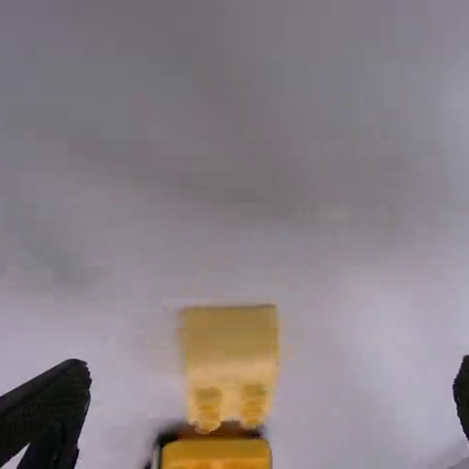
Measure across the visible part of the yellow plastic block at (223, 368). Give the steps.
Real size ≈ 3.2 cm
Opposite edges: (185, 370), (277, 367)
Size in pixels = √((277 - 185)² + (370 - 367)²) = 92 px
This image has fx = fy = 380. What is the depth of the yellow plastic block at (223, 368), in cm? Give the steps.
Distance = focal length × real size / size in pixels = 380 × 3.2 / 92 = 13.2 cm
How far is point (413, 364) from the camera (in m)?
0.20
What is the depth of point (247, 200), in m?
0.11
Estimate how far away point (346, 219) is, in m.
0.12
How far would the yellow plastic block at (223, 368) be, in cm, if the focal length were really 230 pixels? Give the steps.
Distance = focal length × real size / size in pixels = 230 × 3.2 / 92 = 8.0 cm
